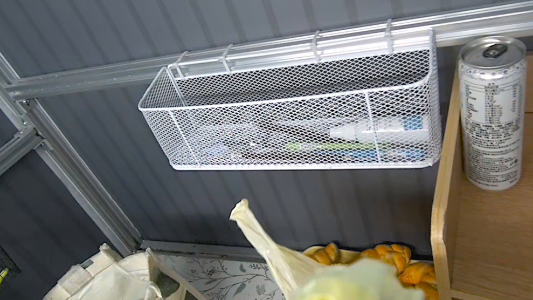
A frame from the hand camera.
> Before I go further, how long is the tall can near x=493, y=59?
~149 mm
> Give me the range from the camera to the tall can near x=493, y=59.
~323 mm
